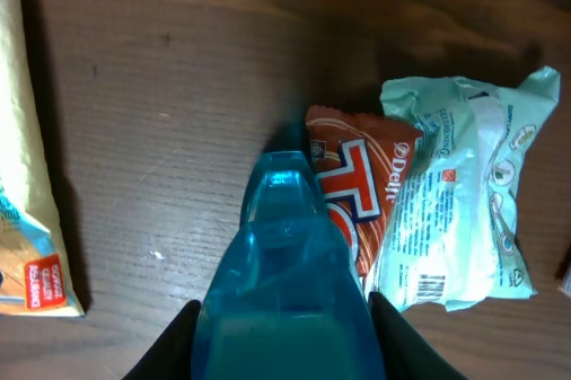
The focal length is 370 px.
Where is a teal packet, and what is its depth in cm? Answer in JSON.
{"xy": [450, 258], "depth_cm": 16.2}
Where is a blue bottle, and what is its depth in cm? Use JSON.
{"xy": [287, 348], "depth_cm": 7.1}
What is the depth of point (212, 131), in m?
0.179
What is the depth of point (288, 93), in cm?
17.4
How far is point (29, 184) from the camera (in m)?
0.163
